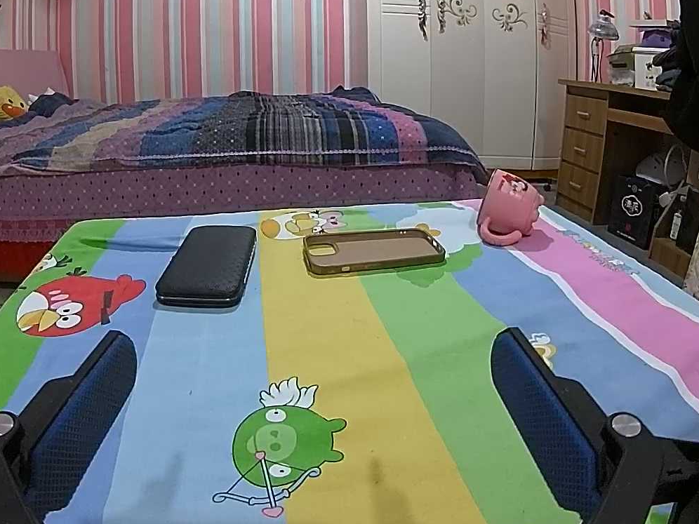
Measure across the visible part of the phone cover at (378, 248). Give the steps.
Physical size ≈ 15.8 cm
Endpoints: (304, 256), (439, 243)
Apparent size = √((439 − 304)² + (256 − 243)²) = 136 px
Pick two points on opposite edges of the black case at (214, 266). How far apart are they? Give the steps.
Physical size ≈ 8.4 cm
Endpoints: (167, 265), (250, 268)
Apparent size = √((250 − 167)² + (268 − 265)²) = 83 px
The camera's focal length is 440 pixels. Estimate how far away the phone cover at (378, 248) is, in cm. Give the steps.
Depth = focal length × physical size ÷ apparent size = 440 × 15.8 ÷ 136 = 51.1 cm
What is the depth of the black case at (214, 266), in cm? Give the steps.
Depth = focal length × physical size ÷ apparent size = 440 × 8.4 ÷ 83 = 44.5 cm
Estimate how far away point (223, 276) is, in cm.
40.4
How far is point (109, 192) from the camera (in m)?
1.21
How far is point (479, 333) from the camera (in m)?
0.33
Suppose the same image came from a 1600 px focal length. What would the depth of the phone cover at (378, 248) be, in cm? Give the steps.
Depth = focal length × physical size ÷ apparent size = 1600 × 15.8 ÷ 136 = 185.9 cm
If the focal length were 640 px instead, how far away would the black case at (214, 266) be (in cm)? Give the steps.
Depth = focal length × physical size ÷ apparent size = 640 × 8.4 ÷ 83 = 64.8 cm
